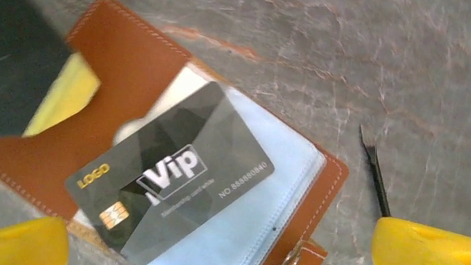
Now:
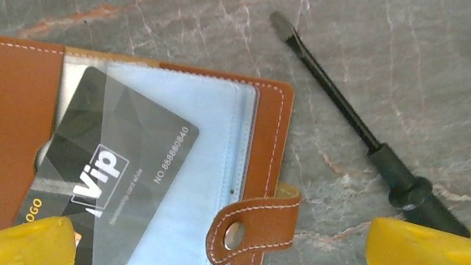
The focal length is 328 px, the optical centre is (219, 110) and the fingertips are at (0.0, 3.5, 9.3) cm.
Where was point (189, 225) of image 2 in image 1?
[229, 243]
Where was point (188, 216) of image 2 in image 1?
[232, 235]
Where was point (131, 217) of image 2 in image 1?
[183, 217]
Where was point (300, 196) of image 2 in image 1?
[327, 256]
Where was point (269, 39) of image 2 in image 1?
[354, 139]
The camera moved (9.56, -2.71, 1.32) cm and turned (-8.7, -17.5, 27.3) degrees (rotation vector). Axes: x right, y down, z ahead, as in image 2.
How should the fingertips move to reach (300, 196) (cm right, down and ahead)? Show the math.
Same point in image 1: (327, 256)
Lens distortion: small
Corrected for the turn = (327, 256) rotated by (8.7, 17.5, -27.3) degrees = (499, 124)
Shift in x = 499 - 300 = 199 px
Pixels from centre = 499 - 219 = 280 px
Depth = (focal length · move right - pixels from centre · move ahead) / shift = (328 · 9.56 - 280 · 1.32) / 199 = (3135.68 - 369.6) / 199 = 2766.08 / 199 = 13.9 cm
Right of the camera = (x - centre x) · depth / focal length = (300 - 219) · 13.9 / 328 = 3.4 cm
Down from the camera = (y - centre y) · depth / focal length = (196 - 110) · 13.9 / 328 = 3.6 cm
Offset = (right, down, depth) - fingertips = (3.4, 3.6, 13.9) - (0.0, 3.5, 9.3) = (3.4, 0.1, 4.6) cm
Between the fingers? no
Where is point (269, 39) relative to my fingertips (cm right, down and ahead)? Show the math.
Same point in image 1: (354, 139)
Lens distortion: small
Corrected for the turn = (354, 139) rotated by (8.7, 17.5, -27.3) degrees = (477, -15)
Shift in x = 477 - 269 = 208 px
Pixels from centre = 477 - 219 = 258 px
Depth = (focal length · move right - pixels from centre · move ahead) / shift = (328 · 9.56 - 258 · 1.32) / 208 = (3135.68 - 340.56) / 208 = 2795.12 / 208 = 13.4 cm
Right of the camera = (x - centre x) · depth / focal length = (269 - 219) · 13.4 / 328 = 2.0 cm
Down from the camera = (y - centre y) · depth / focal length = (39 - 110) · 13.4 / 328 = -2.9 cm
Offset = (right, down, depth) - fingertips = (2.0, -2.9, 13.4) - (0.0, 3.5, 9.3) = (2.0, -6.4, 4.1) cm
Between the fingers? no
